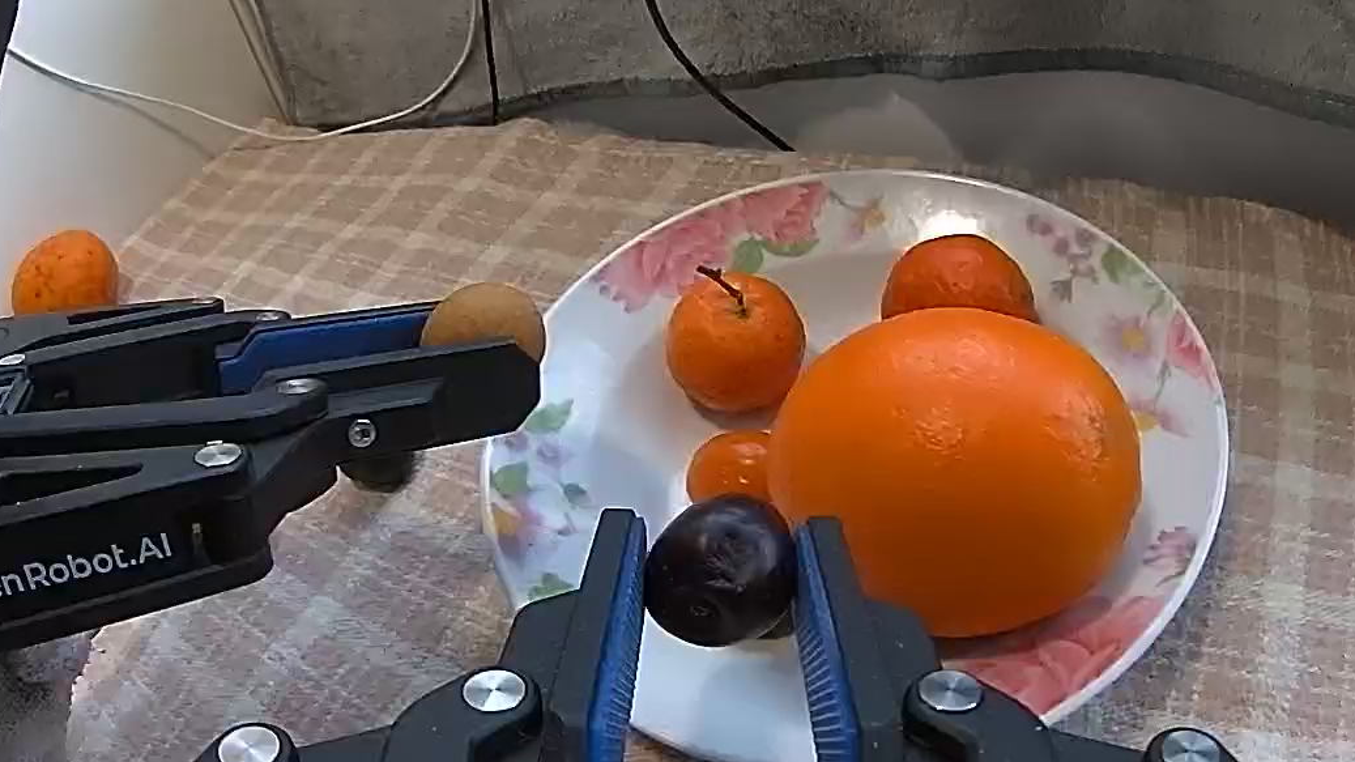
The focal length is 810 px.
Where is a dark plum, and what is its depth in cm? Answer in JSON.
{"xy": [721, 573], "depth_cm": 11.2}
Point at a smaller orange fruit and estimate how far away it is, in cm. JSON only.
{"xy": [954, 267], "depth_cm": 19.4}
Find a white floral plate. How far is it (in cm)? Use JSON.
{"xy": [613, 431], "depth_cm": 21.0}
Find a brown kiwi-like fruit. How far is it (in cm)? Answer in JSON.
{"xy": [482, 307], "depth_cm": 16.0}
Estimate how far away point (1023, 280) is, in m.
0.194
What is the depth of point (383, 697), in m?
0.179
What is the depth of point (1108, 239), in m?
0.202
